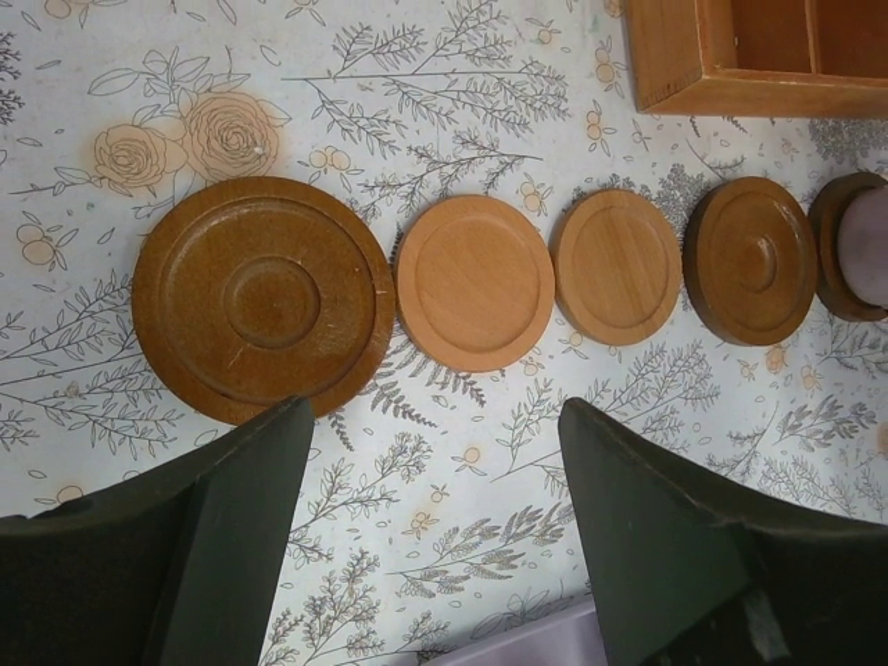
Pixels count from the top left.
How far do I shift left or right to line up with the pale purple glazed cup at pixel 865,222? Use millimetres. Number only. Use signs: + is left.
-281
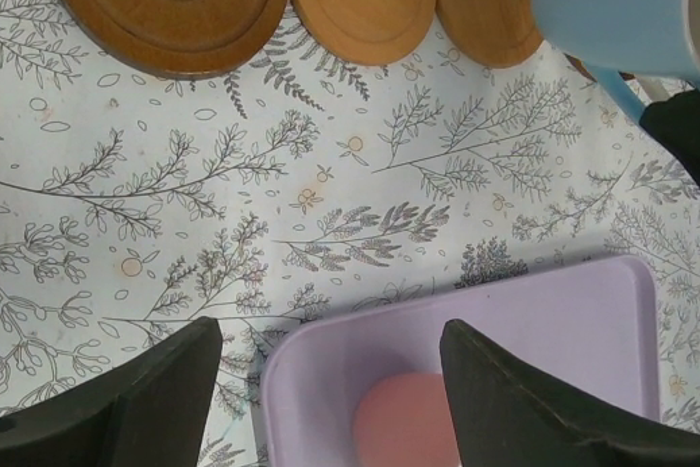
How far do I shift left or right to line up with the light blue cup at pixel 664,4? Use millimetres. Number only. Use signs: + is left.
-130
